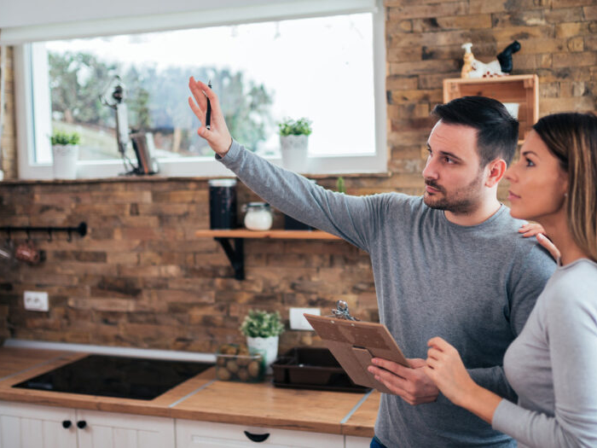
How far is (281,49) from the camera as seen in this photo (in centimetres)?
286

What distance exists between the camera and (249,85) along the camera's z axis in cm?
291

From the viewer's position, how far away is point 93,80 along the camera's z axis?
3.18 metres

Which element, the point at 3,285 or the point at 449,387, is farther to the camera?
the point at 3,285

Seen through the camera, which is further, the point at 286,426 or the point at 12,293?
the point at 12,293

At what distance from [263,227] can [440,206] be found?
120 centimetres

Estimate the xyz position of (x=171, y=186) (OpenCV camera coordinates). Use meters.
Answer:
(-0.57, -0.17, 2.94)

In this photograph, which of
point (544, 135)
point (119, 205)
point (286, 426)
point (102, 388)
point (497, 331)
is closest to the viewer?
point (544, 135)

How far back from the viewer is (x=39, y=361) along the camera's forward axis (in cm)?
300

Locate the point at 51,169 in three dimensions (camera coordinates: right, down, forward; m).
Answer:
(-1.22, -0.27, 3.22)

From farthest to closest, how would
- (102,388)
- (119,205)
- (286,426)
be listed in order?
(119,205) > (102,388) > (286,426)

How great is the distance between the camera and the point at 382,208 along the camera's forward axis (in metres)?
1.74

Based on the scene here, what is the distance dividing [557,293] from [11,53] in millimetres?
2987

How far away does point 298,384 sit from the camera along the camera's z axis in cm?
249

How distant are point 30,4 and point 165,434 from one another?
201 cm

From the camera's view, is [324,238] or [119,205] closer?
[324,238]

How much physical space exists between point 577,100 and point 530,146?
1264mm

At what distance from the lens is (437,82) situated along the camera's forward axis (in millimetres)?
2471

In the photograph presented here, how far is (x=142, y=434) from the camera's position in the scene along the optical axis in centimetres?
242

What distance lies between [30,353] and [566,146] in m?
2.76

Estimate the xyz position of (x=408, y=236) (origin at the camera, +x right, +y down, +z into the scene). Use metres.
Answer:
(0.28, 0.03, 1.64)

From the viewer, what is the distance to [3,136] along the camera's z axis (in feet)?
10.5

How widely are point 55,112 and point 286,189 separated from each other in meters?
2.03
